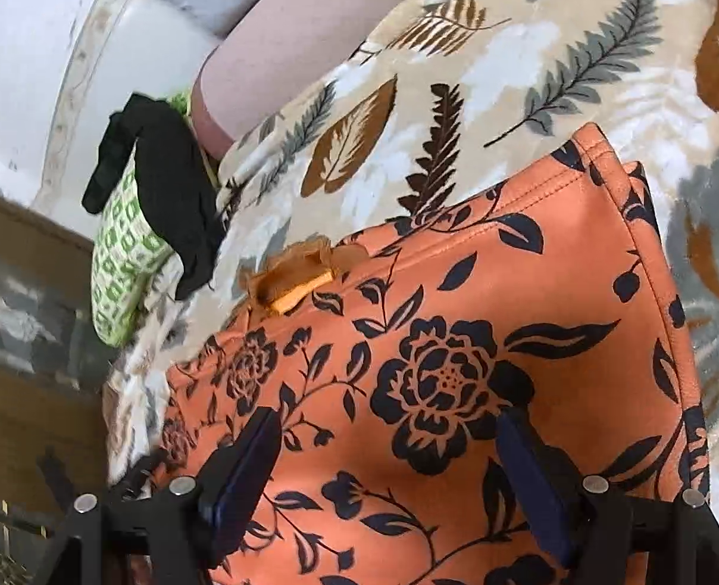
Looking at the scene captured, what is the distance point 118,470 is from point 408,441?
756 millimetres

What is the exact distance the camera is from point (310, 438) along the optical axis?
0.636 feet

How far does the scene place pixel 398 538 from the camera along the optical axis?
141mm

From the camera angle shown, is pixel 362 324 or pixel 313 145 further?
pixel 313 145

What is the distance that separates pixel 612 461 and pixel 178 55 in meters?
1.020

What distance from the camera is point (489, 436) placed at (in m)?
0.134

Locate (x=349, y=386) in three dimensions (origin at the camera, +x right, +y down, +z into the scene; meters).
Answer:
(-0.006, 0.052, 0.198)

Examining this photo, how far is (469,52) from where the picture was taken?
29.7cm

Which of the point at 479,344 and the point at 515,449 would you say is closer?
the point at 515,449

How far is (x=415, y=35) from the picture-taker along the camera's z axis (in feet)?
1.190

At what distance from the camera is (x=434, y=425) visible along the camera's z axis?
0.499ft

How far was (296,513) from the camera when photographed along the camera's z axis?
177mm

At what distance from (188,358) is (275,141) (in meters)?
0.326

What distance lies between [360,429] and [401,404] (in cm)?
2.5

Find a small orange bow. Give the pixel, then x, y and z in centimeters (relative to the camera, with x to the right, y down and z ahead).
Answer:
[294, 280], at (-5.5, -1.1, 31.0)

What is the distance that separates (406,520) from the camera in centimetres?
14.2

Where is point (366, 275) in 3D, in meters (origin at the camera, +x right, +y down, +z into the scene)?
(0.005, -0.010, 0.225)

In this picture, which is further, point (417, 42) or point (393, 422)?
point (417, 42)
